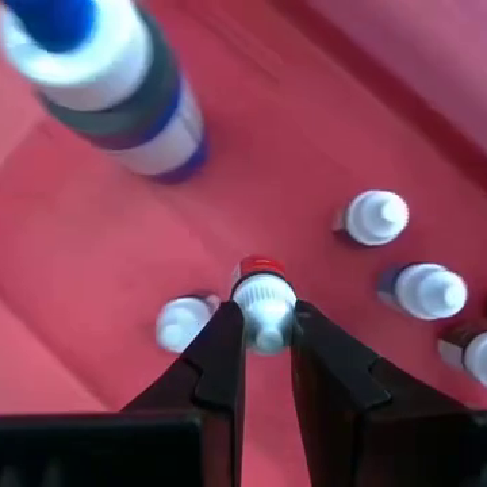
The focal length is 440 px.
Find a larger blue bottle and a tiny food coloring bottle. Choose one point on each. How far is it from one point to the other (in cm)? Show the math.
Larger blue bottle: at (114, 95), depth ≈ 9.3 cm
Tiny food coloring bottle: at (261, 310), depth ≈ 10.2 cm
Difference in the image plane ≈ 5.7 cm
Depth difference = 10.2 − 9.3 = 0.9 cm
Distance = √(difference in the image plane² + depth difference²) = √(5.7² + 0.9²) = 5.8 cm
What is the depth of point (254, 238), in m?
0.176
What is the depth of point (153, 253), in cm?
18.0
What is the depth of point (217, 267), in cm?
17.7
